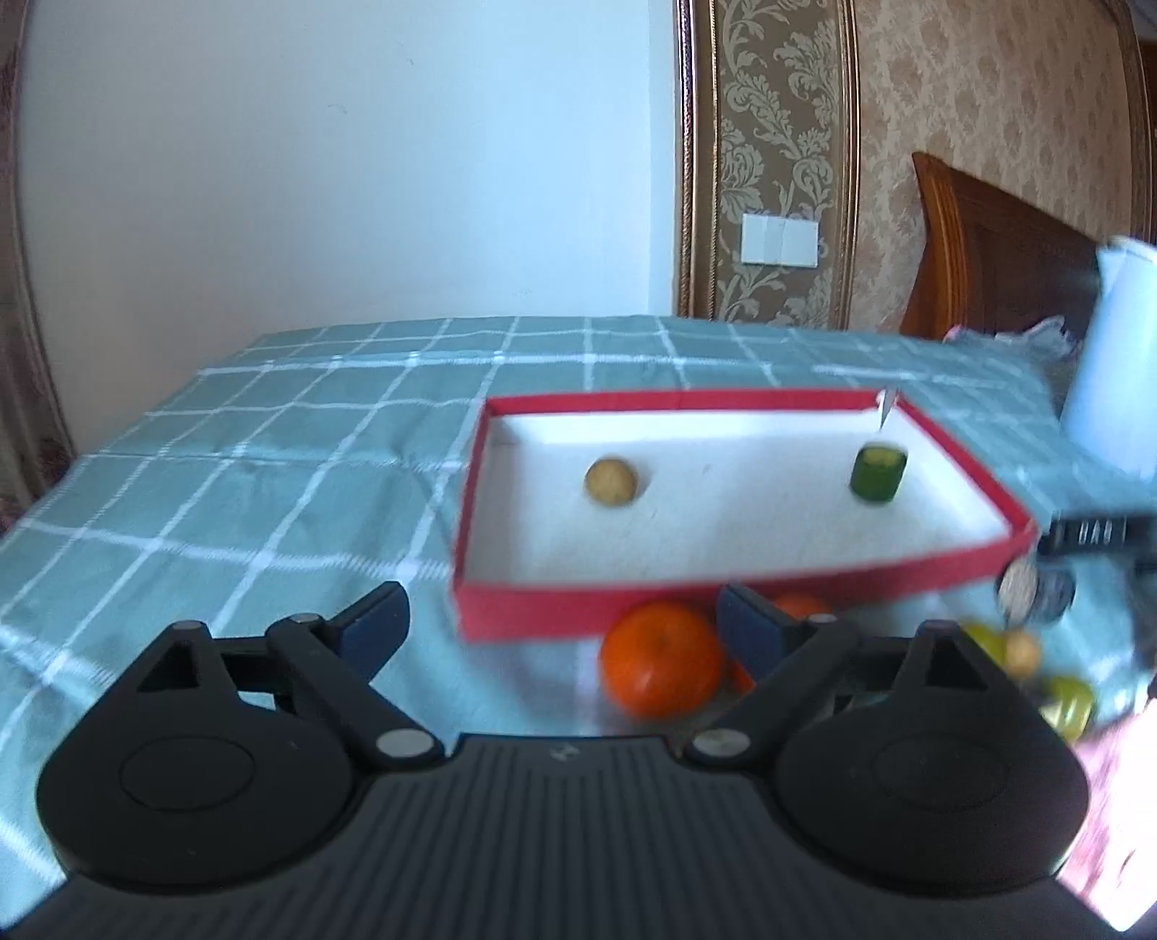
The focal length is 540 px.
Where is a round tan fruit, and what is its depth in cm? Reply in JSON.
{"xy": [612, 483], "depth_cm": 28.5}
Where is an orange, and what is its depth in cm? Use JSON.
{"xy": [662, 659], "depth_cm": 17.0}
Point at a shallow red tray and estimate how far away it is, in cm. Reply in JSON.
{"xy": [536, 615], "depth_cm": 20.4}
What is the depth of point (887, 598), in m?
0.216
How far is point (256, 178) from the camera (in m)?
0.689
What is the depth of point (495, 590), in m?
0.196
